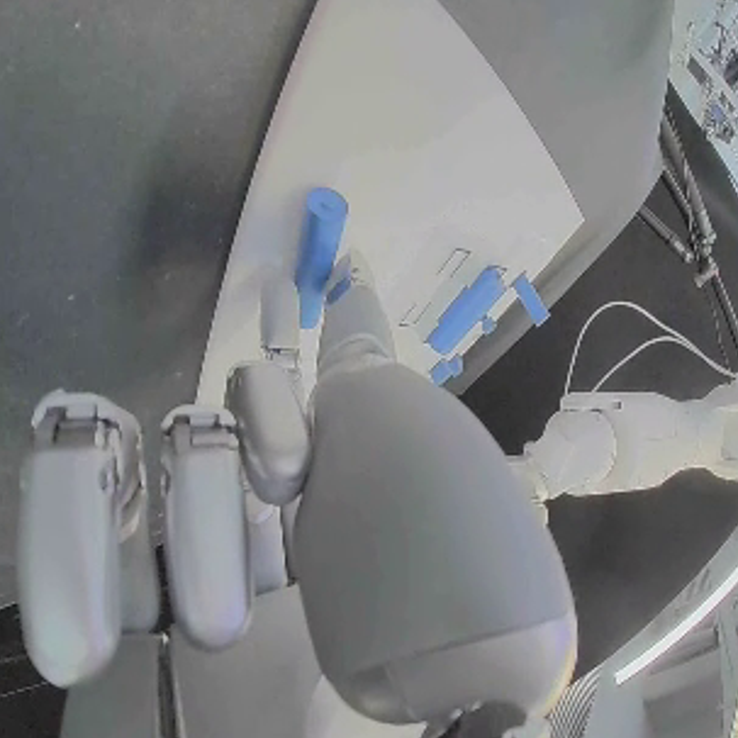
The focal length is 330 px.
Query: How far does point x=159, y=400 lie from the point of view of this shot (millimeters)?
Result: 141 mm, roughly.
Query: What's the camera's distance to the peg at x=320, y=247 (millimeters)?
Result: 106 mm or so.
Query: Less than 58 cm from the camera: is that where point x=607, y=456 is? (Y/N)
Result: Y
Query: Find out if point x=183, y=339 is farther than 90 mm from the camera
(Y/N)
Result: Y
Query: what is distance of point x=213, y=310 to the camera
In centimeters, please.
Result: Roughly 12.4 cm.
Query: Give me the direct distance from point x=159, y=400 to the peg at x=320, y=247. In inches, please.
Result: That's roughly 4.1 in.
